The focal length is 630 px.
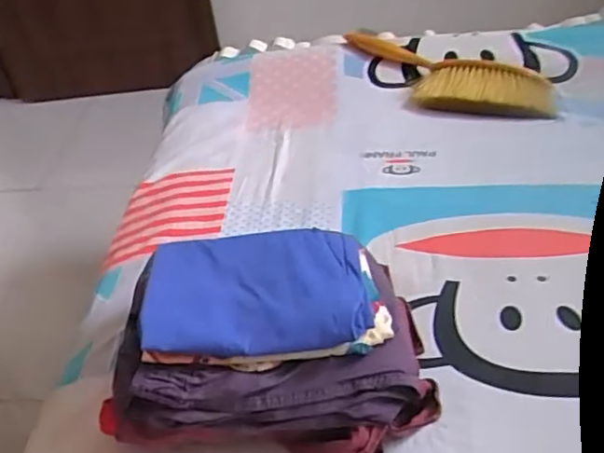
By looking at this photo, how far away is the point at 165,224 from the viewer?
0.923 m

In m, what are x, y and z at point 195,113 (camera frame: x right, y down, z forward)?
(-0.193, -0.205, 1.135)

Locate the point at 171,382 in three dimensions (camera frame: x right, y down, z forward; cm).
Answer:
(-11.8, 14.1, 56.4)

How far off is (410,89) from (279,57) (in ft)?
0.893

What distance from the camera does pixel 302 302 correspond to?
1.856 feet

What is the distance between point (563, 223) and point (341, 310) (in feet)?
1.355

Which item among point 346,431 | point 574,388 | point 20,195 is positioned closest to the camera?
point 346,431

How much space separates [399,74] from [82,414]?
79.4 centimetres

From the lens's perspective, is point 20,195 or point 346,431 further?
point 20,195

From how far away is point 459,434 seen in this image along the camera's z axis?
621 mm

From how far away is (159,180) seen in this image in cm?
100.5

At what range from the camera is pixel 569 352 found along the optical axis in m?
0.672

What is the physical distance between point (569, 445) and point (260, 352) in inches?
12.10

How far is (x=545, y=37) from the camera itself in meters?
1.206

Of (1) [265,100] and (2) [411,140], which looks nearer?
(2) [411,140]

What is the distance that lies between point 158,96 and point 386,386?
7.298ft

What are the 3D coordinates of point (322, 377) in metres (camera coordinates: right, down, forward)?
(0.018, 0.139, 0.576)

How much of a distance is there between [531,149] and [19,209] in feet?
5.670

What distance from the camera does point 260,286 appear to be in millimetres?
600

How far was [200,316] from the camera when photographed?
583 millimetres

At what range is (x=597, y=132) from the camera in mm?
993

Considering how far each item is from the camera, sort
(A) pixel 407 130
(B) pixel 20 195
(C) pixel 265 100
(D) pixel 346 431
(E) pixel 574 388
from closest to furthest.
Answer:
(D) pixel 346 431 < (E) pixel 574 388 < (A) pixel 407 130 < (C) pixel 265 100 < (B) pixel 20 195

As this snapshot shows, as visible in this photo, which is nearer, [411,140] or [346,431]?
[346,431]
